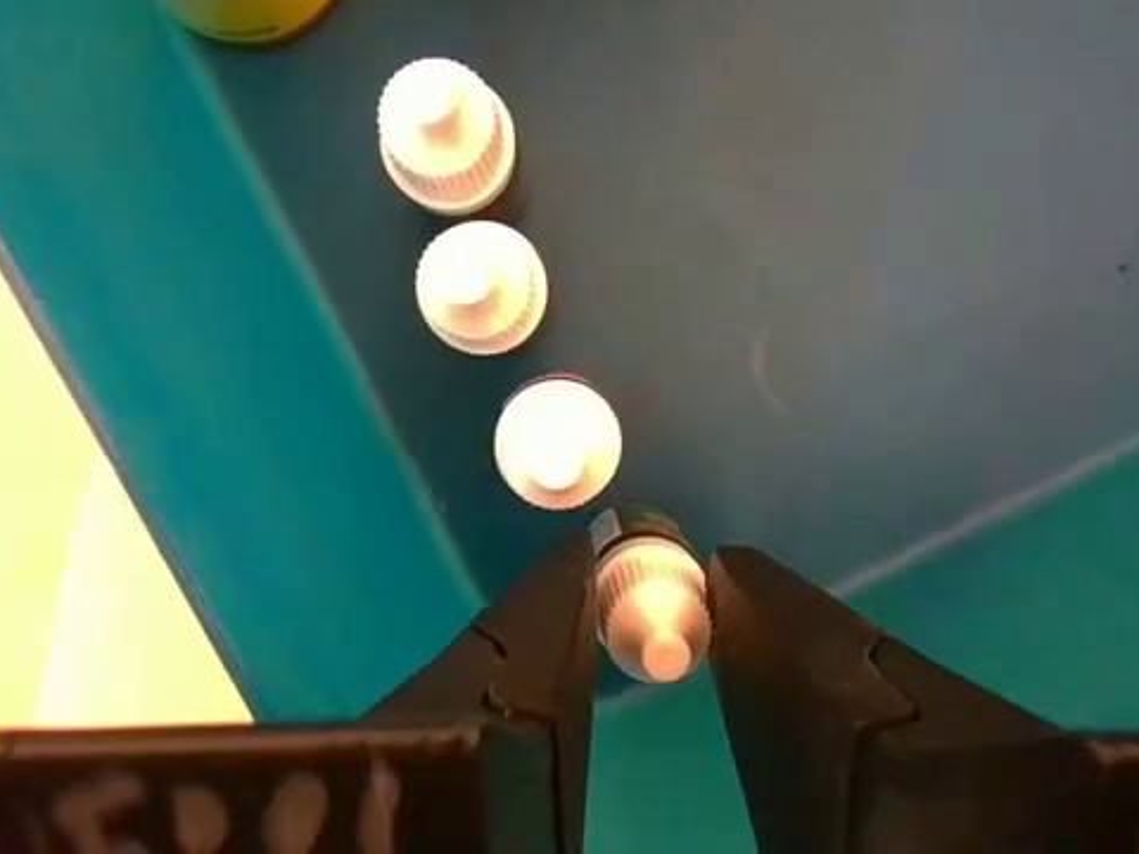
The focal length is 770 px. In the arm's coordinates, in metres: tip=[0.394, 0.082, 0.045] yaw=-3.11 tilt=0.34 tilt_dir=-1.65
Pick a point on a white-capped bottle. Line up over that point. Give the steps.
White-capped bottle: at (653, 601)
Where the gripper would land: (661, 568)
Offset right in the image ≈ -0.003 m
Offset up in the image ≈ -0.002 m
Image right, in the arm's axes = (cos(yaw), sin(yaw)) = (cos(-3.11), sin(-3.11)) = (-1.000, -0.032)
Image up, in the arm's axes = (-sin(yaw), cos(yaw)) = (0.032, -1.000)
Move = offset right × image right + offset up × image up = -0.003 × (-1.000, -0.032) + (-0.002) × (0.032, -1.000) = (0.003, 0.002) m
Goal = tip + move = (0.394, 0.082) + (0.003, 0.002) = (0.397, 0.084) m
Distance to move = √(0.003² + 0.002²) = 0.004 m
Lined up before the move (within 0.02 m)? 0.004 < 0.02, so yes
